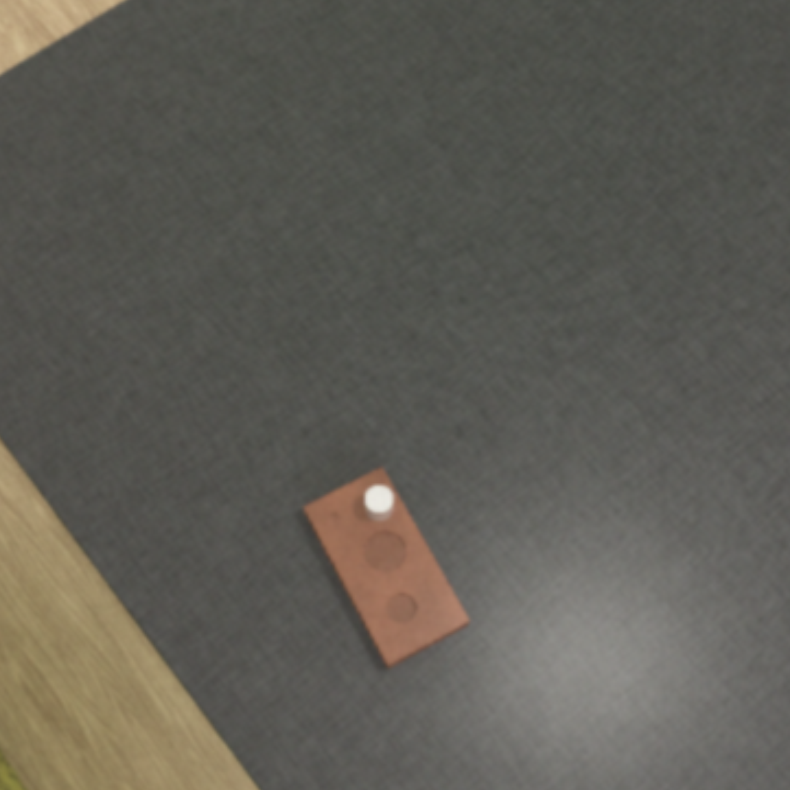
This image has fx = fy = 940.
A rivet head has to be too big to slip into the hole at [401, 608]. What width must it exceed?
2.4 cm.
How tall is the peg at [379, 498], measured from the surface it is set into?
2.5 cm.
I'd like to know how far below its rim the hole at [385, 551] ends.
0.3 cm.
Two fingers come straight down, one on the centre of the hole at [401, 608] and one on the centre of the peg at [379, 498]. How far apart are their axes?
8.4 cm.
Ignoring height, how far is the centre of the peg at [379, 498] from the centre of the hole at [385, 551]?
3.7 cm.
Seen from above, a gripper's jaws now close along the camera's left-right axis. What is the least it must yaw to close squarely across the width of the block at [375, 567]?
30°.
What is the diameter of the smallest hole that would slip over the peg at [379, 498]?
2.2 cm.
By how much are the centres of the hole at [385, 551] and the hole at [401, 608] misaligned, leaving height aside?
4.7 cm.
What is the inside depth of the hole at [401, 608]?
0.4 cm.
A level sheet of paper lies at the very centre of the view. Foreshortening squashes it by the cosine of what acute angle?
24°.
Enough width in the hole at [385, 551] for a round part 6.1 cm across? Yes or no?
No.
